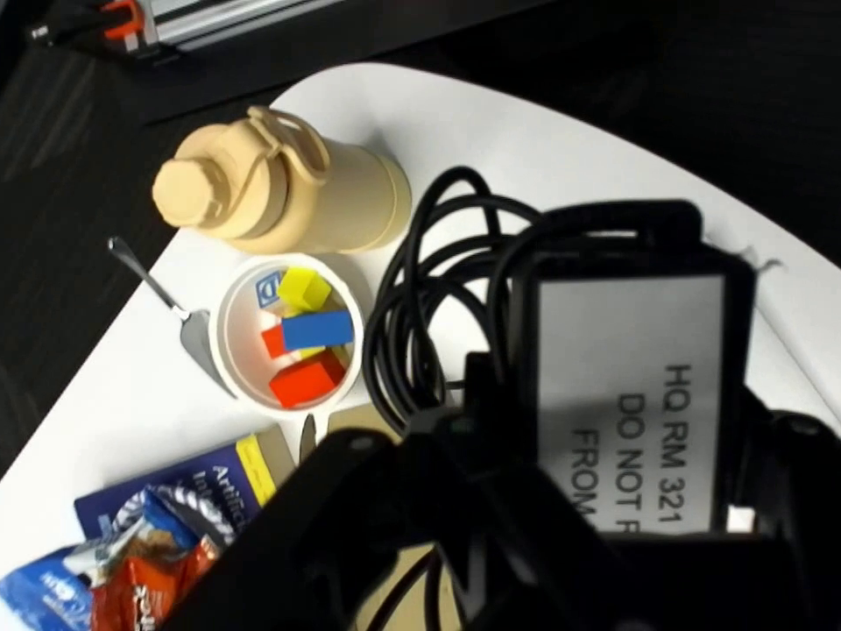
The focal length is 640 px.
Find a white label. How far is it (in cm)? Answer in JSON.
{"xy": [632, 329], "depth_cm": 13.2}
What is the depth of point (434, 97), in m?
0.591
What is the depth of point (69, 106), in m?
1.535
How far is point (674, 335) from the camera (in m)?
0.132
